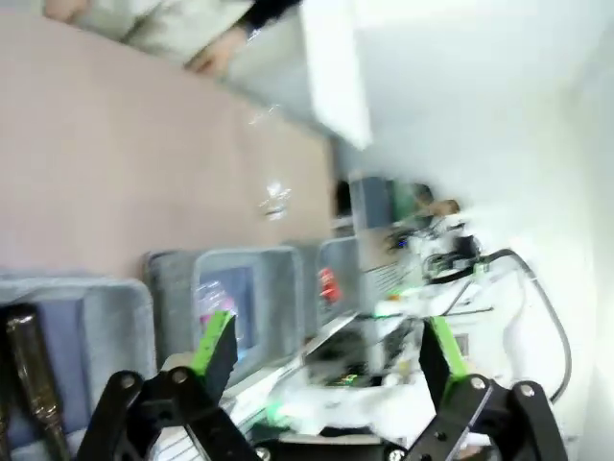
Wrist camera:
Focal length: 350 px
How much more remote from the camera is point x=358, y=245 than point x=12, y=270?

About 720 mm.

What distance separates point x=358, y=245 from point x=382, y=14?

About 1513 mm.

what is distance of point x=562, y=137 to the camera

About 2533 mm.

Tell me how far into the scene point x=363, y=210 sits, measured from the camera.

About 1998 mm.

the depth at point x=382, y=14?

About 1709 mm.

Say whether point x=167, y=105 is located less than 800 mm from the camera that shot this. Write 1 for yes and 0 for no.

1

